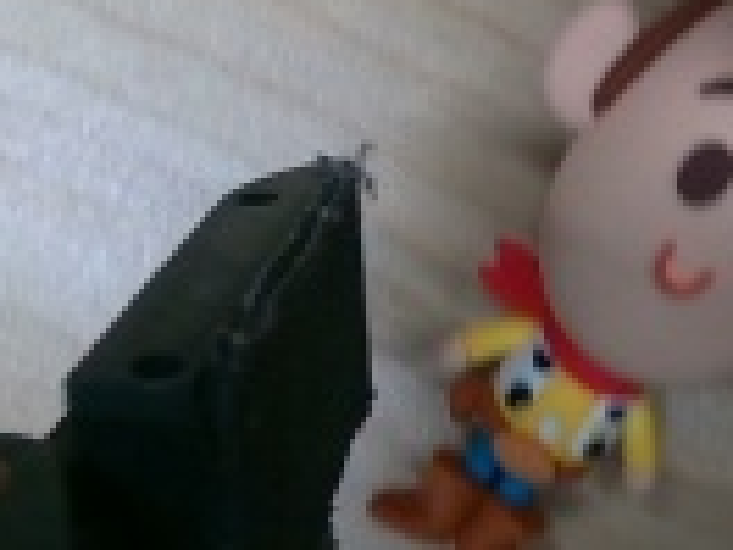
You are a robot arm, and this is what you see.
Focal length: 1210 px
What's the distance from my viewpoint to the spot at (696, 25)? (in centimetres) 9.0
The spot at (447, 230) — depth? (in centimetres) 11.5
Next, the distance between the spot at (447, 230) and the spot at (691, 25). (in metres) 0.034
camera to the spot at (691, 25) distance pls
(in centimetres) 9.0
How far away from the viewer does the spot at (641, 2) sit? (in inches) 4.2
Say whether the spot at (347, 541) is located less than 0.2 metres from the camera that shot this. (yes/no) Yes
